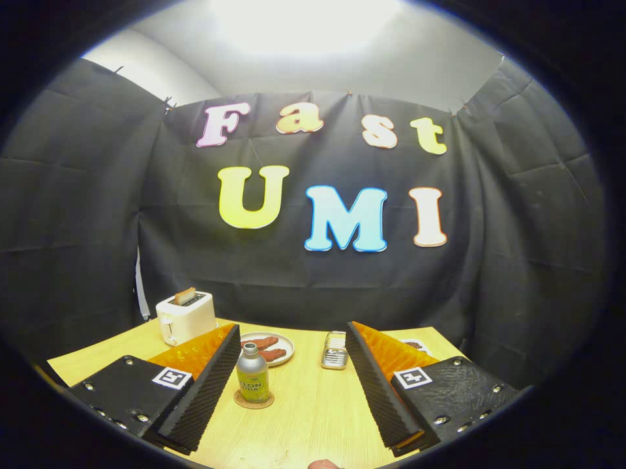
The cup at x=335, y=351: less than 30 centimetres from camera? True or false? false
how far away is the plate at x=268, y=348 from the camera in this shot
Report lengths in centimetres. 55.6 centimetres
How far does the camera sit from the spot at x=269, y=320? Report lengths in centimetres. 83.4 centimetres
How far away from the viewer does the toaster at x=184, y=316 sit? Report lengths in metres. 0.499 metres
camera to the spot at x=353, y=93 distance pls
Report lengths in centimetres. 92.2 centimetres
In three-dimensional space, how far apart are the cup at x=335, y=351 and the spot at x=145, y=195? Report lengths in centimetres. 131.6 centimetres
